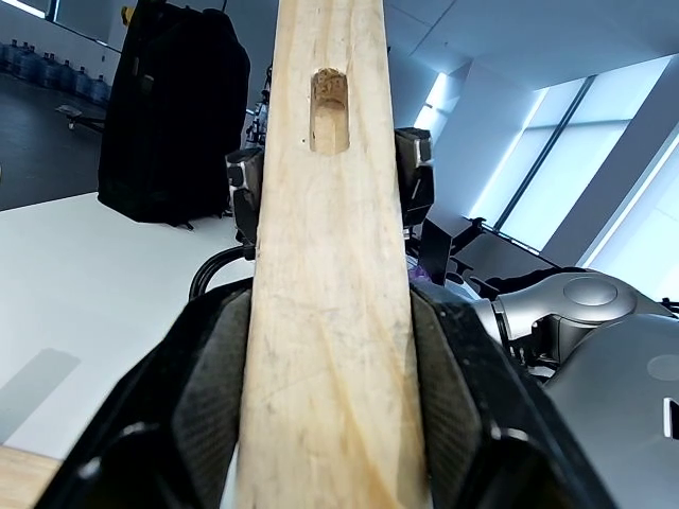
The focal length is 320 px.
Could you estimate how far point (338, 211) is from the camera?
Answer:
Approximately 3.6 in.
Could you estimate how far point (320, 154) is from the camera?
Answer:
Approximately 3.9 in.
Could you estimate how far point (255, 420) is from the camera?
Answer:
Approximately 2.7 in.
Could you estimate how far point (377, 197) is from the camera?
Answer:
Approximately 3.8 in.
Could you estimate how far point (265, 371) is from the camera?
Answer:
Approximately 2.9 in.
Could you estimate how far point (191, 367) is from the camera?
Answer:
Approximately 2.2 in.
